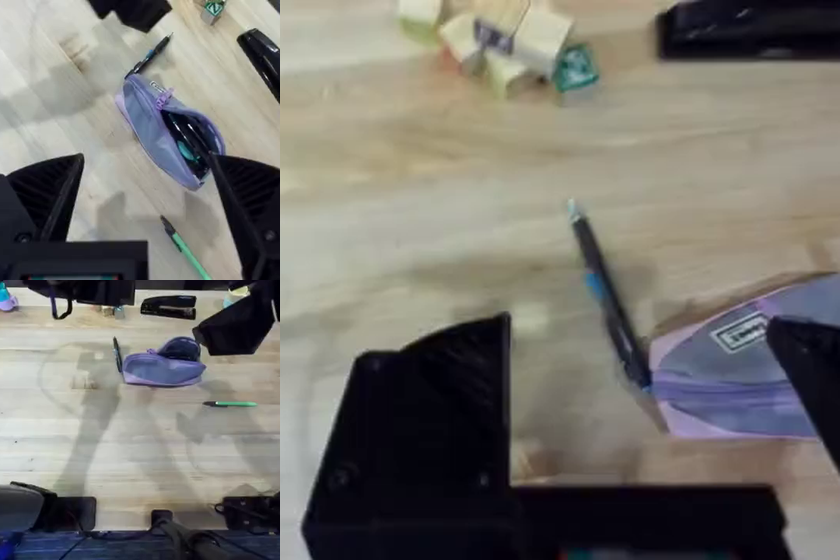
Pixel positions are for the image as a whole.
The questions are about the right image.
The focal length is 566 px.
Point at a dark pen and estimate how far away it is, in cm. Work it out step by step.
Location: (604, 296)
Edge pixels: (567, 205), (648, 391)
Size in pixels = sqrt((648 - 567)^2 + (391 - 205)^2) = 203 px
True size: about 14.4 cm
Distance = focal length * true size / size in pixels = 566 * 14.4 / 203 = 40.1 cm
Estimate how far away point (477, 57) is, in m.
0.408
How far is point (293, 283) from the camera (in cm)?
40.5
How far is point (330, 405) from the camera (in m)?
0.396
